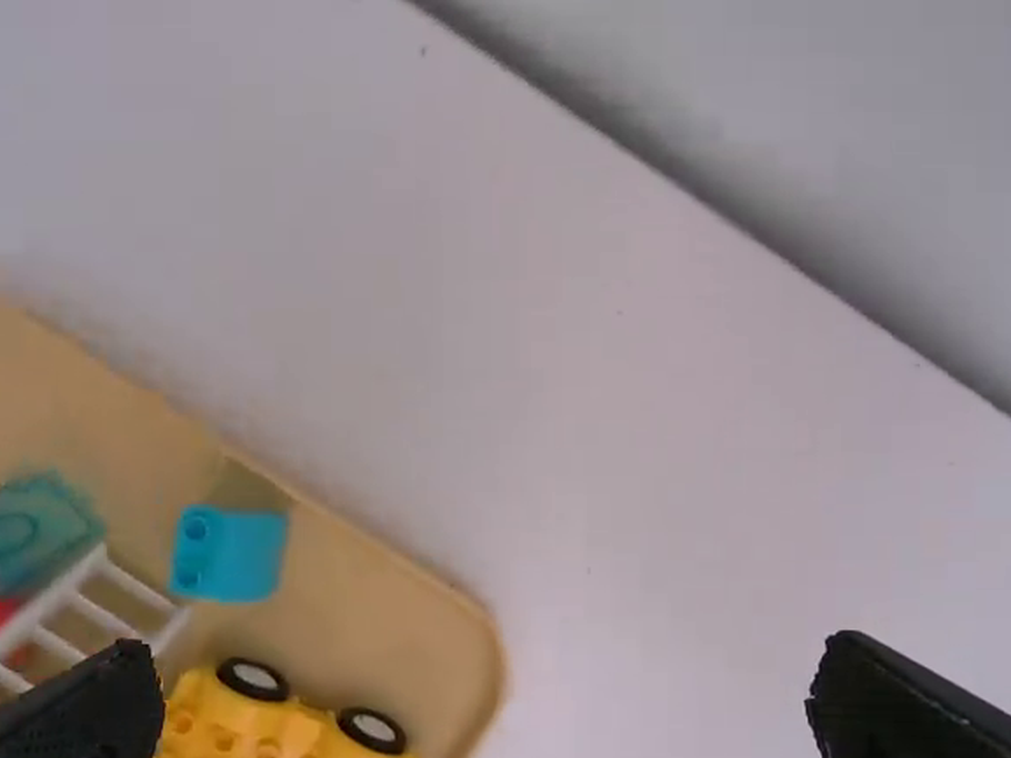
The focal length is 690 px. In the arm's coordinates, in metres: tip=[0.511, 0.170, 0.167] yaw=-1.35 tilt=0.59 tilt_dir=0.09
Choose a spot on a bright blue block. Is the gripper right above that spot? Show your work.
Bright blue block: pixel (230, 554)
Spot straight below the gripper: (447, 567)
Error right in the image ≈ -0.079 m
Error up in the image ≈ 0.008 m
Image right, in the arm's axes = (cos(yaw), sin(yaw)) = (cos(-1.35), sin(-1.35)) = (0.219, -0.976)
Image up, in the arm's axes = (-sin(yaw), cos(yaw)) = (0.976, 0.219)
Move = error right * image right + error up * image up = -0.079 * (0.219, -0.976) + 0.008 * (0.976, 0.219) = (-0.009, 0.079) m
Goal = tip + move = (0.511, 0.170) + (-0.009, 0.079) = (0.502, 0.249) m
Length of the move = sqrt((-0.009)^2 + 0.079^2) = 0.080 m
Lined up (within 0.02 m)? 0.080 >= 0.02, so no
